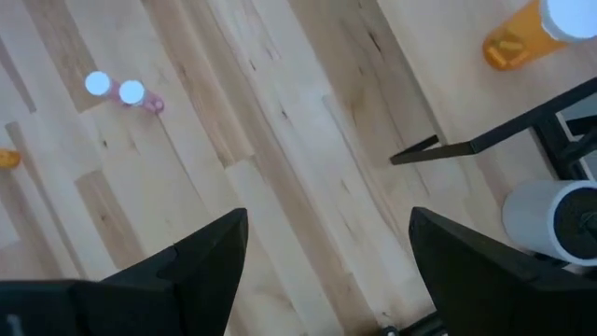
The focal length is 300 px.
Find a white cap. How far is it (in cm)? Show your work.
Position in the image: (131, 91)
Endpoints: (119, 92), (145, 92)
Span in pixels = 145 - 119 = 26 px
Actual span ≈ 2.7 cm
Depth = focal length × actual span / span in pixels = 300 × 2.7 / 26 = 31.2 cm
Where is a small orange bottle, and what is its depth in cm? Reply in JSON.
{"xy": [9, 155], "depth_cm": 36.7}
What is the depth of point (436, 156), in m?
0.28
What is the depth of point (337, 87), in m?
0.40
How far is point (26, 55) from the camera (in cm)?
38.3
